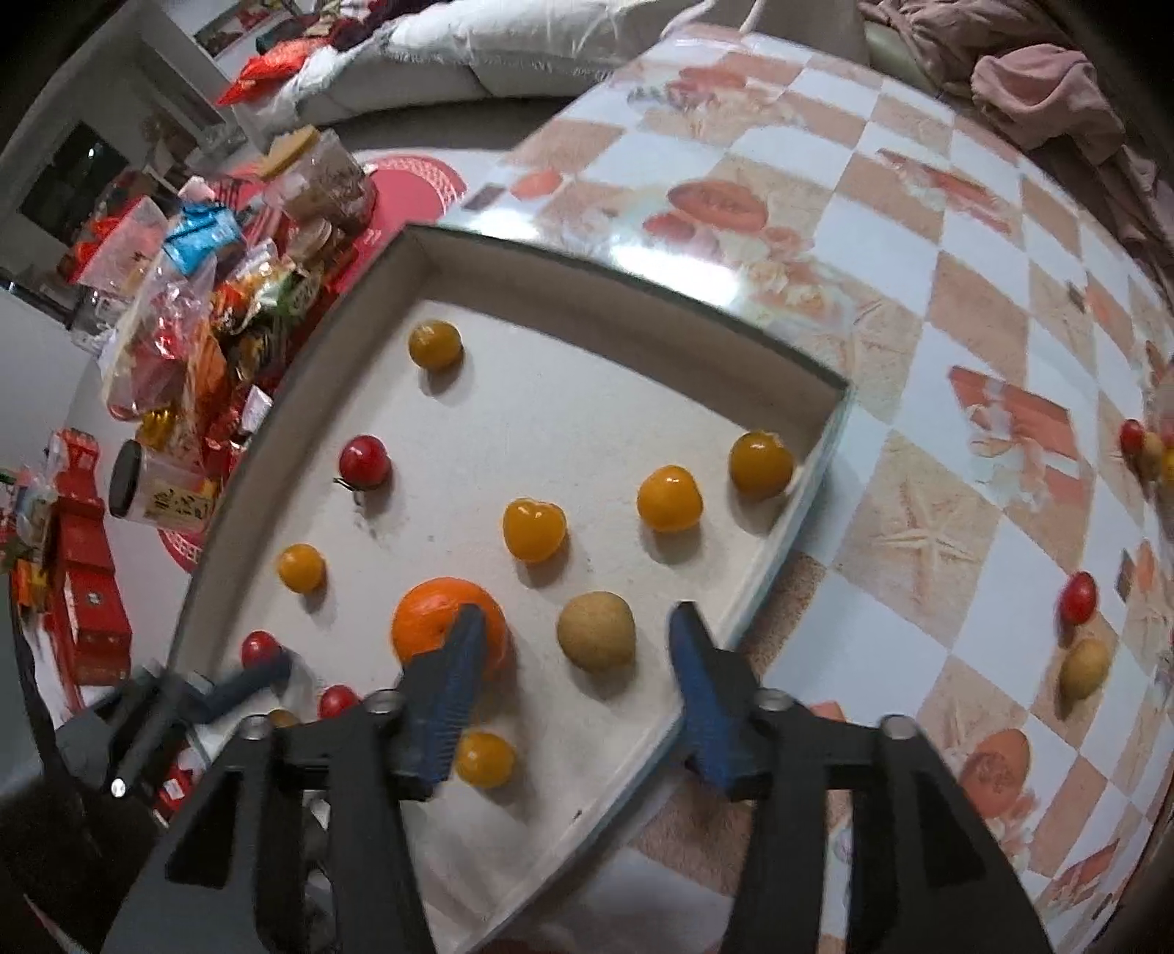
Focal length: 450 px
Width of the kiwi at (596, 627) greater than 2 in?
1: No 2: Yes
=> 1
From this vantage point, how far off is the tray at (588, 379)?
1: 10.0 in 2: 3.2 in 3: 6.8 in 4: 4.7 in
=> 3
